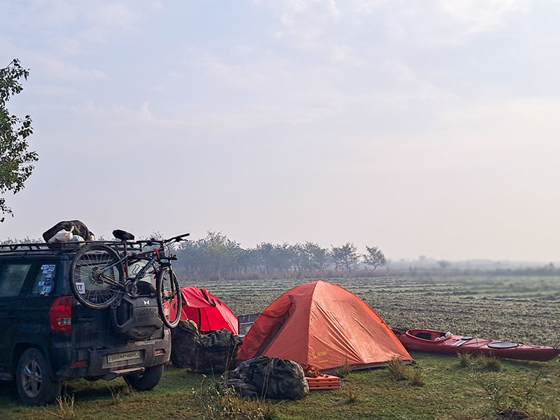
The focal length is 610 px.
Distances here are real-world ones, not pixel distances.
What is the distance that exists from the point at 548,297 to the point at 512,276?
434 inches

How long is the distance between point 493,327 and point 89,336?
14172mm

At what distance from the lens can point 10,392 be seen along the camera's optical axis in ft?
28.5

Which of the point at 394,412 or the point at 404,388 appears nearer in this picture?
the point at 394,412

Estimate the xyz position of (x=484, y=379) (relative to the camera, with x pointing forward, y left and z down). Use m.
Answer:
(10.03, -3.27, 2.72)

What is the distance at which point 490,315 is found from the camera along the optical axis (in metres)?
22.8

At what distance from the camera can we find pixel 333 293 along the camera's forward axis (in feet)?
38.6

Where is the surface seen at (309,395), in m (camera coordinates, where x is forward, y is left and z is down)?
(8.76, -0.42, 2.65)

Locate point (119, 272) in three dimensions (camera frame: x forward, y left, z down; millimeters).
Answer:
(8288, 2205, 867)

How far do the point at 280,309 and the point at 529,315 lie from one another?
47.3 ft

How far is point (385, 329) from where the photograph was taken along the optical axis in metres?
11.9

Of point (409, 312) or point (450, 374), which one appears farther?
point (409, 312)

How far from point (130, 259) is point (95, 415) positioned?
212 centimetres

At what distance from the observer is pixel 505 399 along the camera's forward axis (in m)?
7.64

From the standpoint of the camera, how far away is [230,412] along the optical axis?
21.9 ft

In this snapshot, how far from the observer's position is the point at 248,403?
7.21 meters

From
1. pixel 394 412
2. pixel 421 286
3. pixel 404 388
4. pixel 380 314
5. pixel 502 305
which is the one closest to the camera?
pixel 394 412

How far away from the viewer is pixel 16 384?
324 inches

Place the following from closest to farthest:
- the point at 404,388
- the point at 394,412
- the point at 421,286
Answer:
the point at 394,412
the point at 404,388
the point at 421,286

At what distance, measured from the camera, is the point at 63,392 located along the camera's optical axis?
28.5ft

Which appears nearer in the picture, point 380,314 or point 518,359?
point 518,359

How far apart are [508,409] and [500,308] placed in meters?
20.3

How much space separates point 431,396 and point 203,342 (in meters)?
4.16
